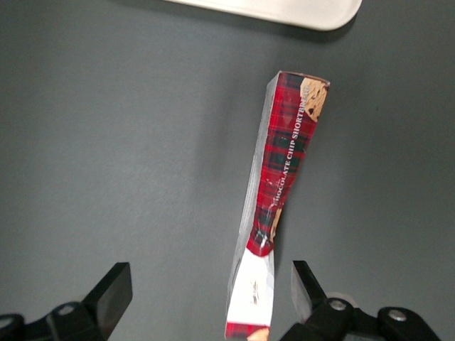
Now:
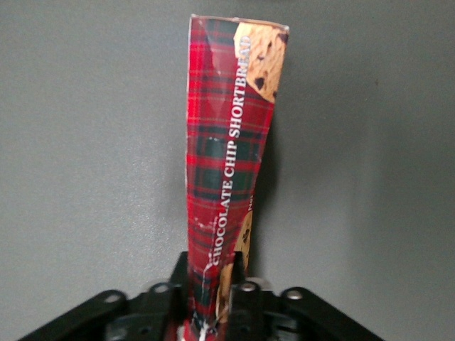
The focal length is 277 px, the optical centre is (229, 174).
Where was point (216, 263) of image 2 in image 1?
[276, 204]
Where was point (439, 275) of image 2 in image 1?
[401, 242]
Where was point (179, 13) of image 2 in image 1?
[252, 50]
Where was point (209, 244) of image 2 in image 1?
[274, 193]
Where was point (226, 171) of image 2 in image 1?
[288, 156]
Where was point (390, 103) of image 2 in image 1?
[383, 123]
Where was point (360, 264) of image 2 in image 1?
[350, 229]
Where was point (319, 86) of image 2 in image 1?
[337, 107]
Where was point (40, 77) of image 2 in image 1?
[155, 82]
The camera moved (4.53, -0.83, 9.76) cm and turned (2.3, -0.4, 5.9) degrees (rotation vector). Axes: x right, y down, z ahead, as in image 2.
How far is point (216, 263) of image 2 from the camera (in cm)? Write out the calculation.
Match in image 1: (276, 204)
Lens distortion: small
With the camera's turn undone = (276, 204) rotated by (-2.3, 0.4, -5.9) degrees = (282, 210)
Shift in x = 282 - 216 = 66 px
Pixels from centre = 282 - 229 = 53 px
Depth = (focal length * move right - pixels from centre * move ahead) / shift = (277 * 4.53 - 53 * 9.76) / 66 = (1254.81 - 517.28) / 66 = 737.53 / 66 = 11.2 cm
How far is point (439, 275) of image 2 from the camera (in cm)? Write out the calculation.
Match in image 1: (401, 242)
Lens distortion: small
With the camera's turn undone = (401, 242) rotated by (-2.3, 0.4, -5.9) degrees = (412, 236)
Shift in y = 236 - 275 = -39 px
Pixels from centre = 236 - 174 = 62 px
Depth = (focal length * move down - pixels from centre * move ahead) / shift = (277 * (-0.83) - 62 * 9.76) / (-39) = (-229.91 - 605.12) / (-39) = -835.03 / (-39) = 21.4 cm
